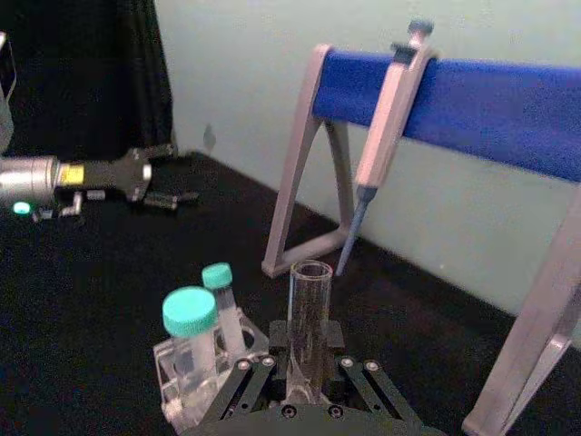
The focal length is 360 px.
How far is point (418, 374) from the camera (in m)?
0.339
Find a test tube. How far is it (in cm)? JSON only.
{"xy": [310, 292], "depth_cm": 13.7}
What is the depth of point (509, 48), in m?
0.341
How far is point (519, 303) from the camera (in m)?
0.410
